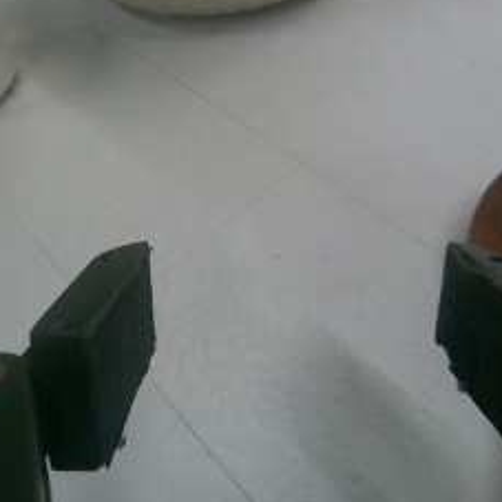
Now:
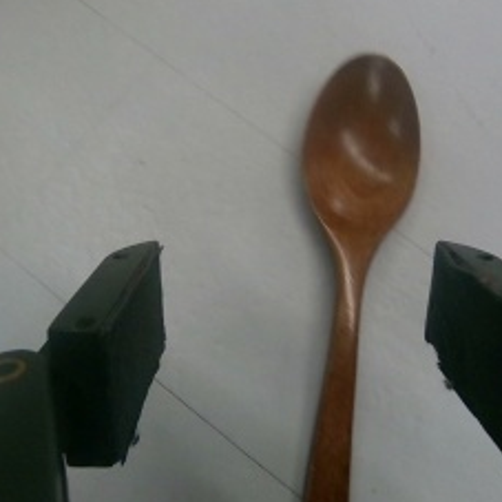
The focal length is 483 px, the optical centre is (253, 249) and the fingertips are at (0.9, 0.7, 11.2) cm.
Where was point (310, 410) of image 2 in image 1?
out of view
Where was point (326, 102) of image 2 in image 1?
[493, 201]
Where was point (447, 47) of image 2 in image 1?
out of view
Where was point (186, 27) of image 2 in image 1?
[332, 140]
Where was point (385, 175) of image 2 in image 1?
out of view
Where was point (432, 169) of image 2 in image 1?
out of view
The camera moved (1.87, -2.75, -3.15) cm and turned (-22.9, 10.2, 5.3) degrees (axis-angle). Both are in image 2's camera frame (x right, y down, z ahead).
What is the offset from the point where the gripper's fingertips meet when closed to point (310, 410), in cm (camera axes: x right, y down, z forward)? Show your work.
Match in image 1: out of view, so can't triangulate
Depth ≈ 16.6 cm
Right of the camera = (x - centre x) * depth / focal length = (310 - 253) * 16.6 / 483 = 2.0 cm
Down from the camera = (y - centre y) * depth / focal length = (410 - 249) * 16.6 / 483 = 5.5 cm
From the fingertips = (right, down, depth) - fingertips = (2.0, 5.5, 16.6) - (0.9, 0.7, 11.2) = (1.1, 4.8, 5.4) cm
Between the fingers? no
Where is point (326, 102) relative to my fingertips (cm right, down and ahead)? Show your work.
Match in image 1: (493, 201)
Lens distortion: small
Corrected for the turn = (493, 201) rotated by (22.9, -10.2, -5.3) degrees = (402, -23)
Parallax in y = -23 - 102 = -125 px
Pixels from centre = -23 - 249 = -272 px
Depth = (focal length * move down - pixels from centre * move ahead) / parallax = (483 * (-2.75) - (-272) * (-3.15)) / (-125) = (-1328.25 - 856.8) / (-125) = -2185.05 / (-125) = 17.5 cm
Right of the camera = (x - centre x) * depth / focal length = (326 - 253) * 17.5 / 483 = 2.6 cm
Down from the camera = (y - centre y) * depth / focal length = (102 - 249) * 17.5 / 483 = -5.3 cm
From the fingertips = (right, down, depth) - fingertips = (2.6, -5.3, 17.5) - (0.9, 0.7, 11.2) = (1.7, -6.0, 6.3) cm
Between the fingers? no
